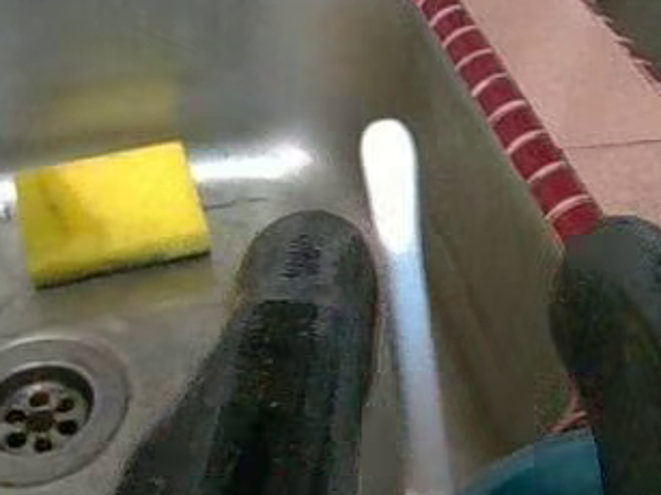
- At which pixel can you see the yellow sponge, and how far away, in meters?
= [110, 209], 0.475 m
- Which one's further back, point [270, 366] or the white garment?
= no white garment in view
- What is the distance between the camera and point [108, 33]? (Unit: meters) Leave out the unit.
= 0.446
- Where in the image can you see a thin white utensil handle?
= [410, 332]
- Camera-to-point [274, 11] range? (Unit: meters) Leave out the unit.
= 0.449
